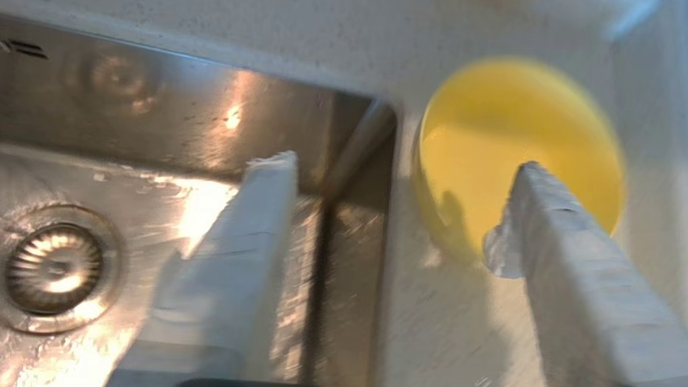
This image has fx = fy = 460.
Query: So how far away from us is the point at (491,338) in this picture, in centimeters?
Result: 26.0
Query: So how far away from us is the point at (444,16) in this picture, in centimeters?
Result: 33.5
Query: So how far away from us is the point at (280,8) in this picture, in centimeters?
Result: 31.1
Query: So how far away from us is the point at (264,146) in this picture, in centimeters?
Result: 39.0
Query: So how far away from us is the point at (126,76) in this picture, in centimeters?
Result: 31.3
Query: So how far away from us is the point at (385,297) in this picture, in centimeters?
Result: 26.5
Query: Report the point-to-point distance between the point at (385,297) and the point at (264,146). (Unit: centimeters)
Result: 18.4
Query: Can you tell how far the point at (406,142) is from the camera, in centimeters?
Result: 29.9
